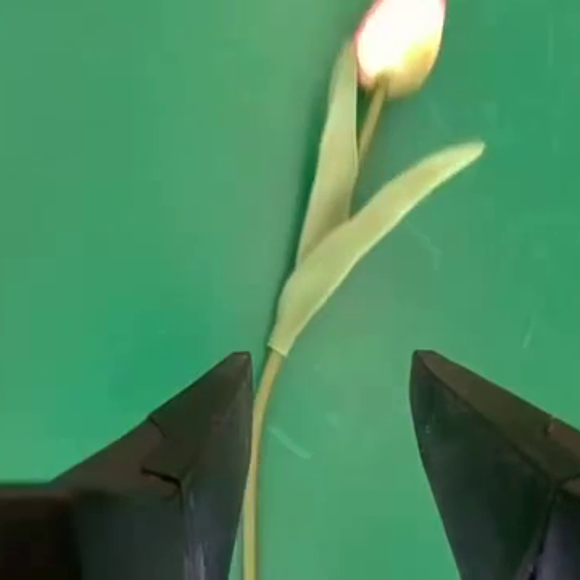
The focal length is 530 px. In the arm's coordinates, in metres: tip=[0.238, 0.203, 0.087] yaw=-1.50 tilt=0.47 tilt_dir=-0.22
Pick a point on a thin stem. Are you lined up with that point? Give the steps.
Thin stem: at (276, 360)
Going straight down, the gripper lands at: (278, 356)
Error right in the picture ≈ -0.001 m
Error up in the picture ≈ -0.002 m
Picture right, in the arm's axes = (cos(yaw), sin(yaw)) = (cos(-1.50), sin(-1.50)) = (0.071, -0.997)
Picture up, in the arm's axes = (-sin(yaw), cos(yaw)) = (0.997, 0.071)
Move = error right · picture right + error up · picture up = -0.001 · (0.071, -0.997) + (-0.002) · (0.997, 0.071) = (-0.002, 0.001) m
Target = tip + move = (0.238, 0.203) + (-0.002, 0.001) = (0.236, 0.204) m
Distance to move = √((-0.002)² + 0.001²) = 0.002 m
Lined up (within 0.02 m)? 0.002 < 0.02, so yes
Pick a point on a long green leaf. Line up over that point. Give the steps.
Long green leaf: at (318, 274)
Going straight down, the gripper lands at: (278, 356)
Error right in the picture ≈ 0.014 m
Error up in the picture ≈ 0.031 m
Picture right, in the arm's axes = (cos(yaw), sin(yaw)) = (cos(-1.50), sin(-1.50)) = (0.071, -0.997)
Picture up, in the arm's axes = (-sin(yaw), cos(yaw)) = (0.997, 0.071)
Move = error right · picture right + error up · picture up = 0.014 · (0.071, -0.997) + 0.031 · (0.997, 0.071) = (0.032, -0.012) m
Target = tip + move = (0.238, 0.203) + (0.032, -0.012) = (0.270, 0.191) m
Distance to move = √(0.032² + (-0.012)²) = 0.034 m
Already lined up (within 0.02 m)? 0.034 ≥ 0.02, so no
